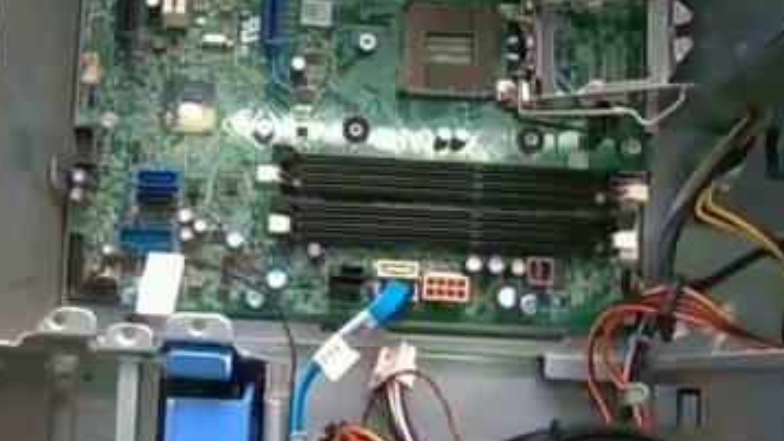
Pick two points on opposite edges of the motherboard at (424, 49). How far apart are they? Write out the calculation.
Real size ≈ 24.4 cm
Opposite edges: (83, 31), (669, 62)
Size in the image = √((669 - 83)² + (62 - 31)²) = 587 px
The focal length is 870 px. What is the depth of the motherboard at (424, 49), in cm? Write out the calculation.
Distance from the camera = focal length × real size / size in the image = 870 × 24.4 / 587 = 36.2 cm
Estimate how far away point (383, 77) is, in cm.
37.2
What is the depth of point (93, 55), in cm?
36.4
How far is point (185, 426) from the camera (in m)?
0.223
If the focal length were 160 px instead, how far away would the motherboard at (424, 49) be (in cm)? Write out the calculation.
Distance from the camera = focal length × real size / size in the image = 160 × 24.4 / 587 = 6.7 cm
